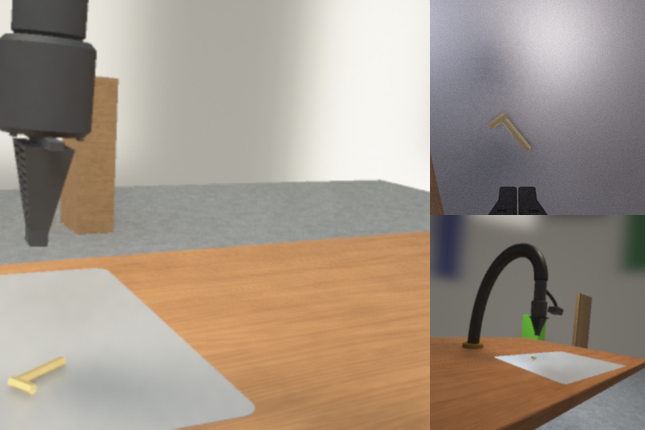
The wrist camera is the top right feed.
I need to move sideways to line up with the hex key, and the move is 6 millimetres left.
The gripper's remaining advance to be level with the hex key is 85 millimetres.
